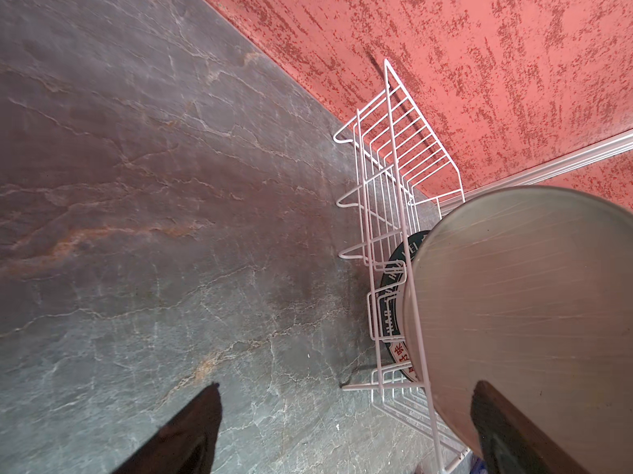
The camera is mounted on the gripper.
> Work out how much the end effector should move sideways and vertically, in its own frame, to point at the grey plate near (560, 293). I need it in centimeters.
15.9 right and 3.7 down
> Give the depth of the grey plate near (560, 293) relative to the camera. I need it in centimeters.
20.4
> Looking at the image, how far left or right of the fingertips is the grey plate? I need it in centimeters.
15.9 right
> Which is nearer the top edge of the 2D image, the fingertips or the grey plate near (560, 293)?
the grey plate near (560, 293)
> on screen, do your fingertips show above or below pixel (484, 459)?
above
